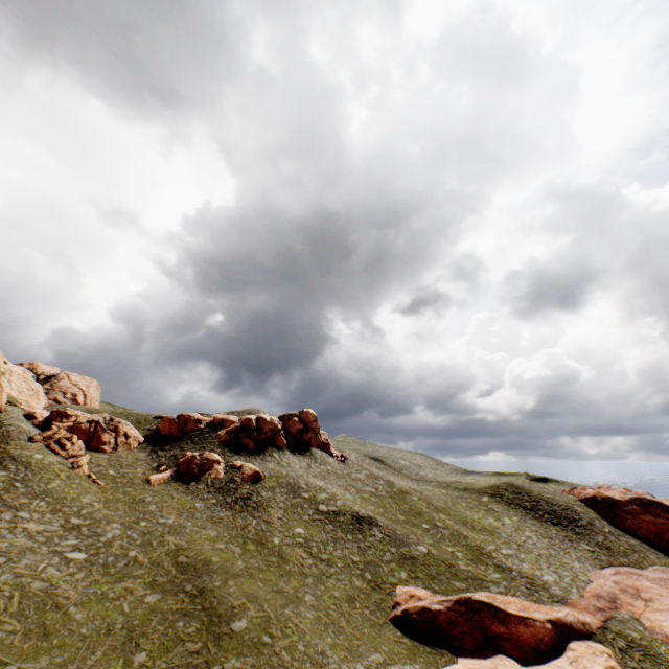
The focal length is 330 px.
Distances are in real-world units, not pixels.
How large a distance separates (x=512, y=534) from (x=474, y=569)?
14711mm

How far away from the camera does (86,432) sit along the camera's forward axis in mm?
47781

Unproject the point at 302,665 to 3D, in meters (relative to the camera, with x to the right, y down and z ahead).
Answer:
(-2.08, 21.60, 21.84)

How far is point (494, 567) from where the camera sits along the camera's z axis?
125 feet

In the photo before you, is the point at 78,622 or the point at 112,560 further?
the point at 112,560

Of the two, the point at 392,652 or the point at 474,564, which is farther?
the point at 474,564

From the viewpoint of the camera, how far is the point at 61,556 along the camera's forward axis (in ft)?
88.7

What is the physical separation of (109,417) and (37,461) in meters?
15.1

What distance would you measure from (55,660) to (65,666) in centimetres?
73

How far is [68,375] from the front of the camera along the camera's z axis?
3046 inches

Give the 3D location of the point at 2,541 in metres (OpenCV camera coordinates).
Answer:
(-25.80, 16.13, 26.00)

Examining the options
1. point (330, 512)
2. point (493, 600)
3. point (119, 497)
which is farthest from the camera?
point (330, 512)

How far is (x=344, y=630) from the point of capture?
2595cm

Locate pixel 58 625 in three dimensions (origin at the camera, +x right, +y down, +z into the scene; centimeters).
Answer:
(-1768, 1862, 2139)

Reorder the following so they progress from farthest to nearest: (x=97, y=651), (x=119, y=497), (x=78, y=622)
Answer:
(x=119, y=497)
(x=78, y=622)
(x=97, y=651)

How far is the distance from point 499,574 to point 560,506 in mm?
27103

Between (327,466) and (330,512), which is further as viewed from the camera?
(327,466)

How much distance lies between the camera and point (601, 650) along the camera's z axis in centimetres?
2769

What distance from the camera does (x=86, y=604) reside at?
23.6 m

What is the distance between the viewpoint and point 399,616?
28656mm

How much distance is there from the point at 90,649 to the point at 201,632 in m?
6.43

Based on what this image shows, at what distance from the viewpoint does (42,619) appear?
70.3 ft

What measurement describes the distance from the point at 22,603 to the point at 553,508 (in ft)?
219
